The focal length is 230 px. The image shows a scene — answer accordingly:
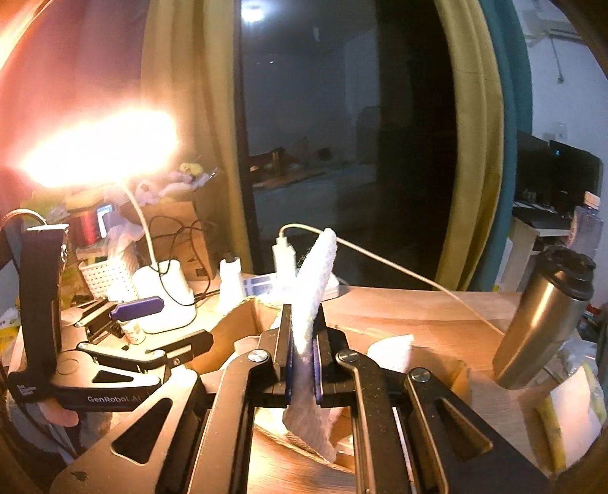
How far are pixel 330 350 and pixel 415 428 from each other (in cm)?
4.7

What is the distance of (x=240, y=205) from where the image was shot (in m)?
0.473

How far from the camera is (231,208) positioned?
0.466 metres

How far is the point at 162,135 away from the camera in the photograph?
16.2 centimetres

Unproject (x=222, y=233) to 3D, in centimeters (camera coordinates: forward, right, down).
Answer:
(48.1, -16.7, -3.3)

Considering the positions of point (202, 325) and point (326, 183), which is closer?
point (202, 325)

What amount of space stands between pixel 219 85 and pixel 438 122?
67.0 cm

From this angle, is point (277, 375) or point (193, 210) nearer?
point (277, 375)

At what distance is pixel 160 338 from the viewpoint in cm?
29.8

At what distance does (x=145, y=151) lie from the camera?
0.543 ft

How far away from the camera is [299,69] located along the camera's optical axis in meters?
0.546

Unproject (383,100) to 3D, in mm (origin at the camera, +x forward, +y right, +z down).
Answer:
(603, 264, -470)

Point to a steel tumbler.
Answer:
(543,319)

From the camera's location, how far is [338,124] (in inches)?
24.70

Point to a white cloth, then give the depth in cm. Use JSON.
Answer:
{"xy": [313, 281], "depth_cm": 11.7}

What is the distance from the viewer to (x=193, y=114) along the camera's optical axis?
1.384ft

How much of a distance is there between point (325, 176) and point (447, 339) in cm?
55.8

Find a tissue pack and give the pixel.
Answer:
(573, 410)

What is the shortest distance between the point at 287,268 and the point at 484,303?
348 millimetres

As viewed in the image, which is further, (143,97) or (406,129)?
(406,129)
